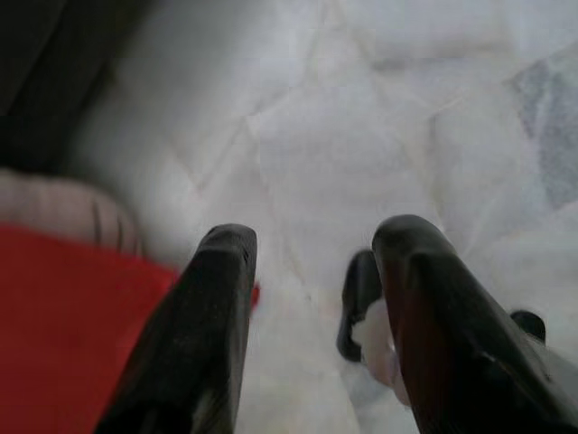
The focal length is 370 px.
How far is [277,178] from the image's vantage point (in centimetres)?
64.4

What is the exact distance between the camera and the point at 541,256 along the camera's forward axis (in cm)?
62.1

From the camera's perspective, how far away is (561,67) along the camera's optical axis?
2.096 feet

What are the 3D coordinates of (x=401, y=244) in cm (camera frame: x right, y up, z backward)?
(2.6, -0.7, -8.6)

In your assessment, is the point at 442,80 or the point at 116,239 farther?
the point at 442,80

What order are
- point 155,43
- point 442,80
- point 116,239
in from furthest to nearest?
point 155,43, point 442,80, point 116,239

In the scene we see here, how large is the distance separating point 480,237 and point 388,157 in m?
0.209

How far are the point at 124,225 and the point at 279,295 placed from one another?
0.287 meters

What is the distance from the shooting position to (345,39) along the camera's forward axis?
654mm

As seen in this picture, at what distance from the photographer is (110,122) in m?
0.763

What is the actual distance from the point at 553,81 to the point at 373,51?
0.319m

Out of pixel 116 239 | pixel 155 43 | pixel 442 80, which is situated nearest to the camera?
pixel 116 239

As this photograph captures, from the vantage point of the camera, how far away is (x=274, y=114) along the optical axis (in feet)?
2.143

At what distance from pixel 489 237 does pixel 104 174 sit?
730 mm

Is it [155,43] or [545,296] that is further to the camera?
[155,43]

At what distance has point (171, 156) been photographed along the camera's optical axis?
2.228ft

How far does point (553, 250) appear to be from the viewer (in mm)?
621

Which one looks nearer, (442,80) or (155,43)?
(442,80)

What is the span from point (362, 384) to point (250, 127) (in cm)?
48.8

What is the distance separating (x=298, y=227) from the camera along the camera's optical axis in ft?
2.095

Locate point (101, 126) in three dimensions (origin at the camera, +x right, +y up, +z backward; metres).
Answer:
(-0.400, 0.190, -0.770)

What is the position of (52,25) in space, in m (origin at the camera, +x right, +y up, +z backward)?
(-0.292, 0.233, -0.447)

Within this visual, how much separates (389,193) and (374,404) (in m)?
0.363
